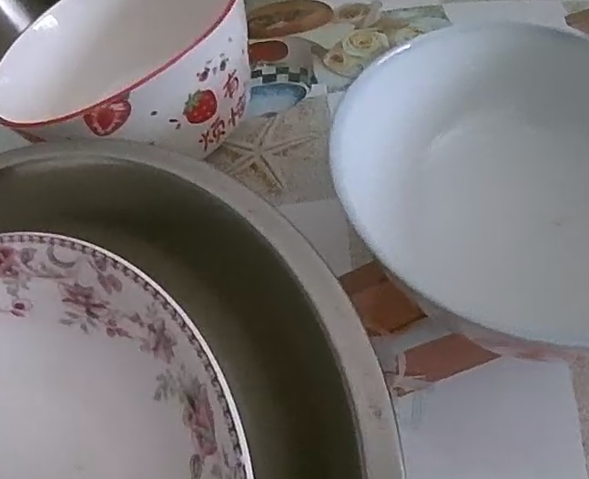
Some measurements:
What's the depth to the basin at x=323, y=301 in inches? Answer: 4.8 inches
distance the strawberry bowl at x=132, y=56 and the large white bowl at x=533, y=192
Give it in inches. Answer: 7.6 inches
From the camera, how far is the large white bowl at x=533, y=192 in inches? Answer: 6.5 inches
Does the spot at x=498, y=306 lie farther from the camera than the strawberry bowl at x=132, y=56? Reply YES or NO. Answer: NO
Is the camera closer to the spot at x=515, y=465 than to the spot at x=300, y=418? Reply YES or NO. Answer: NO
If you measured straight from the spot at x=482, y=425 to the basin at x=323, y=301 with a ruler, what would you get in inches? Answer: 2.7 inches
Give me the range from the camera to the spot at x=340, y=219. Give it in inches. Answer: 8.0 inches
